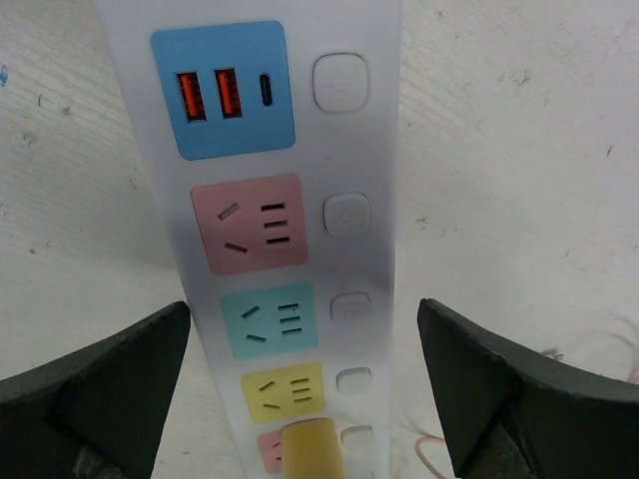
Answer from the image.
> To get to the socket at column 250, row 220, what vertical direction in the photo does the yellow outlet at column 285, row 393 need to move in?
up
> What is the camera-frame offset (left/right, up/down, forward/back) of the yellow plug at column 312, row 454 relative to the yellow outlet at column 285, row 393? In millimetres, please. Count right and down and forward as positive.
[12, 28, 2]
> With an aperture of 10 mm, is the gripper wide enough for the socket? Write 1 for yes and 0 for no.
0
